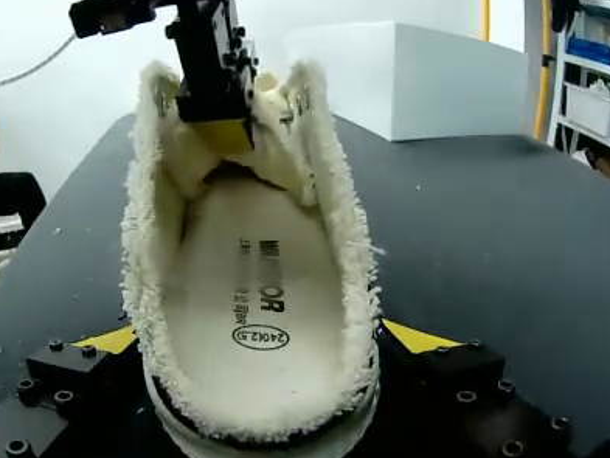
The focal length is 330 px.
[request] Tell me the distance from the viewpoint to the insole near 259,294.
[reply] 11.4 centimetres.
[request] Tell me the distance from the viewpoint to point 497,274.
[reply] 16.5 centimetres.
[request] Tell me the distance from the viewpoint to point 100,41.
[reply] 103.4 centimetres.
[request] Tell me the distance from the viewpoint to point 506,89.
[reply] 39.6 centimetres.
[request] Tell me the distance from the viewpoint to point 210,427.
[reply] 6.4 centimetres.
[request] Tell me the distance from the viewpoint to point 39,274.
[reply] 15.2 centimetres.
